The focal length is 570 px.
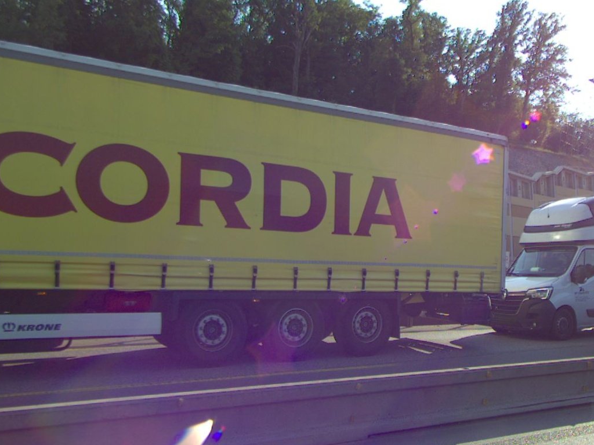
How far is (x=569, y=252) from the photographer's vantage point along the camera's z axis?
1214 cm

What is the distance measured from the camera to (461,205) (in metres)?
10.4

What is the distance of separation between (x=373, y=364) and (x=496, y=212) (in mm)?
4178

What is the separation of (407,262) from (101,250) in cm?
487

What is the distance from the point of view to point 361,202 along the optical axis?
9503 mm

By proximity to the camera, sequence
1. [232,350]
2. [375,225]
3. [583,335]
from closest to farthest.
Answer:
[232,350]
[375,225]
[583,335]

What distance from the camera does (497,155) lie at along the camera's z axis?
35.5ft

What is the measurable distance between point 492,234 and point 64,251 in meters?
7.30

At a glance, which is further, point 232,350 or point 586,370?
point 232,350

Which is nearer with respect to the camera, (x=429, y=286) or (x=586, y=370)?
(x=586, y=370)

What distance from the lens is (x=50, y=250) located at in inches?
300

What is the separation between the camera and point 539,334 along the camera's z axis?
1179cm

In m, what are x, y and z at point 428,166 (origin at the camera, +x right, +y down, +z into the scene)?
(2.38, -0.97, 10.14)

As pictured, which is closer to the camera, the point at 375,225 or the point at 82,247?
the point at 82,247

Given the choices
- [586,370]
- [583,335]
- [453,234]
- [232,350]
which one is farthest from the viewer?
[583,335]

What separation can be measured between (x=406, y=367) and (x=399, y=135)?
394 cm

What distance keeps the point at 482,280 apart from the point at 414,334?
1.89m

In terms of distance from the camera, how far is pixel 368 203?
9535 mm

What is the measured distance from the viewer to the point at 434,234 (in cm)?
1009

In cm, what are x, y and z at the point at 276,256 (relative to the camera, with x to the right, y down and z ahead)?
(-29, 50, 887)

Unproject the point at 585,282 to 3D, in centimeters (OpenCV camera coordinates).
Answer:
(651, 128, 1217)

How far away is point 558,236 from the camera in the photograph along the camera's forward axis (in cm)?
1246

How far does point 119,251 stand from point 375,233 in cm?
402
